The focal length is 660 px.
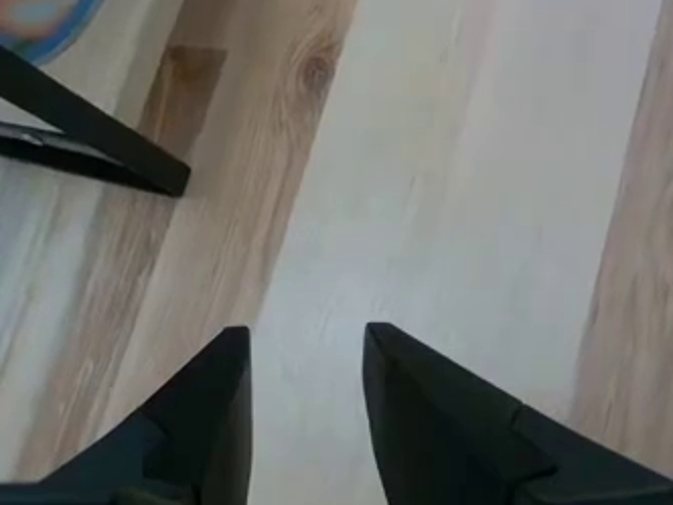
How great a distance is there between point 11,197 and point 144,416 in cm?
21.2

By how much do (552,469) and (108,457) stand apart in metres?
0.042

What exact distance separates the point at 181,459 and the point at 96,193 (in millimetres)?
192

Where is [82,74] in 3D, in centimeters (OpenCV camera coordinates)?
(-7.7, -5.4, 18.8)

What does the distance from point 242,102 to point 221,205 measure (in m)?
0.037

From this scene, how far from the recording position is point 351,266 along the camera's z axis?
0.196 metres

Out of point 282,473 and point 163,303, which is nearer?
point 282,473

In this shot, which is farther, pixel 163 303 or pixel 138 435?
pixel 163 303

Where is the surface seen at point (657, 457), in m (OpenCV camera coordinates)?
(0.073, 0.047, 0.162)

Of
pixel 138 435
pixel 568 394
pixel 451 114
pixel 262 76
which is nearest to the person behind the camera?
pixel 138 435

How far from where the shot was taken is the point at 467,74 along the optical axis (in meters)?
0.199

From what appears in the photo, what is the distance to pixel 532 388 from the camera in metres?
0.173

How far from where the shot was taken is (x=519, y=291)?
180 mm

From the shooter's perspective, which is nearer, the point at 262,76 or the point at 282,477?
the point at 282,477

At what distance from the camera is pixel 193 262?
0.214 m

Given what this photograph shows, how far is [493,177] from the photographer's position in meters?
0.189

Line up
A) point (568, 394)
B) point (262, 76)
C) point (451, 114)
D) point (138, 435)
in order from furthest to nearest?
1. point (262, 76)
2. point (451, 114)
3. point (568, 394)
4. point (138, 435)

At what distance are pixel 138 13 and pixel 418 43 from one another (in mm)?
86

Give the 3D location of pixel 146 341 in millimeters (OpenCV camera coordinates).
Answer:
(-63, 30, 212)

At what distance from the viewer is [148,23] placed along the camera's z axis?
18.8cm

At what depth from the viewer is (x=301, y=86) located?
0.712ft

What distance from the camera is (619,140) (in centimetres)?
18.2

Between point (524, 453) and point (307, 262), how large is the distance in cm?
13.7
